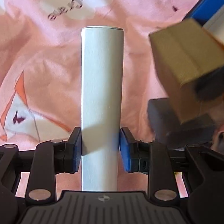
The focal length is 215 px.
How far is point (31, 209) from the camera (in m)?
0.052
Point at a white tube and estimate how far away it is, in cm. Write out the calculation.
Position in the image: (101, 85)
Edge pixels: (81, 108), (121, 108)
Apparent size = 121 - 81 = 40 px
True size ≈ 2.5 cm
Distance = focal length × true size / apparent size = 215 × 2.5 / 40 = 13.4 cm
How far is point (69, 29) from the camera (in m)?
0.385
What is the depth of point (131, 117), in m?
0.322
